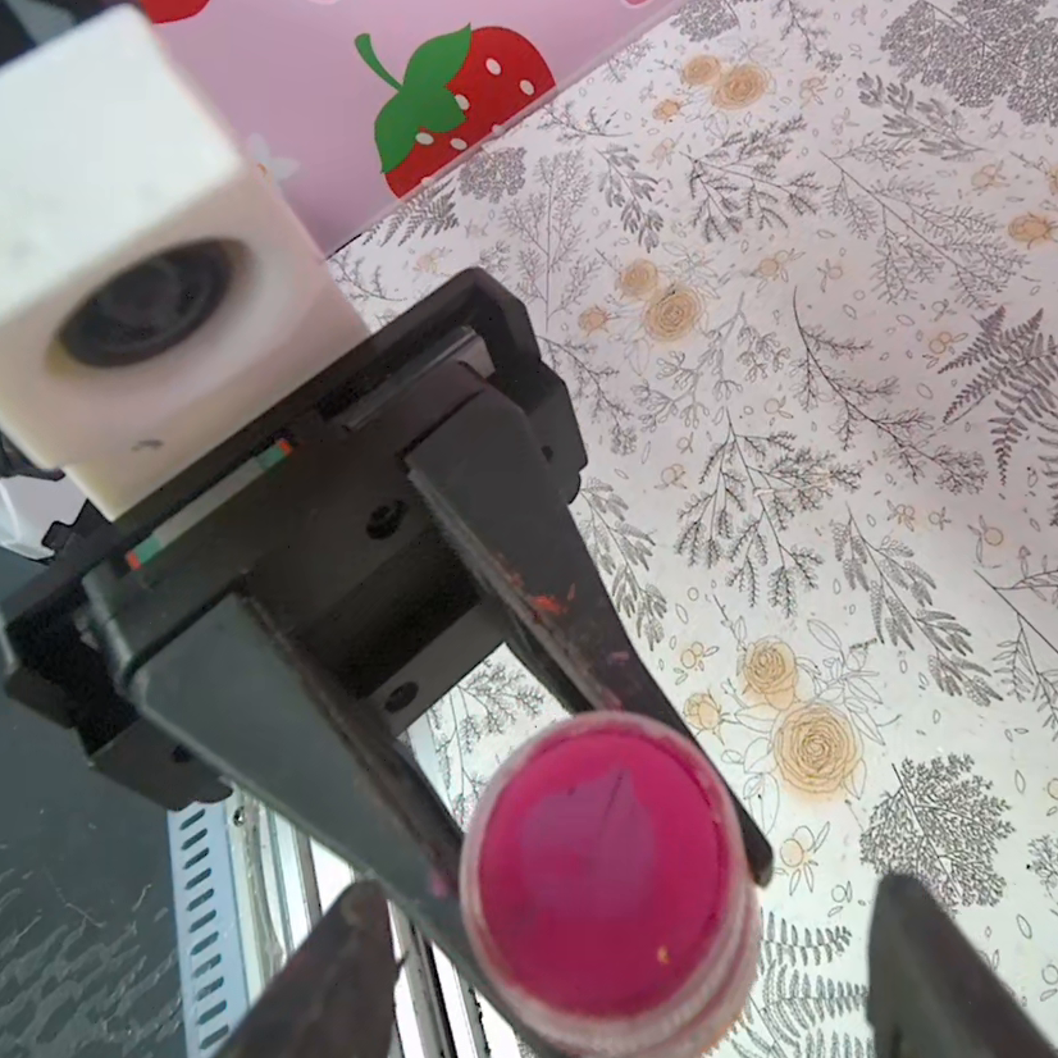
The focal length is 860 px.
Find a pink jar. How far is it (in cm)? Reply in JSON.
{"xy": [607, 893], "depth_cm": 9.3}
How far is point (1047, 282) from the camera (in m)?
0.465
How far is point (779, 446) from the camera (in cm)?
48.0
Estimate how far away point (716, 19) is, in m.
0.664
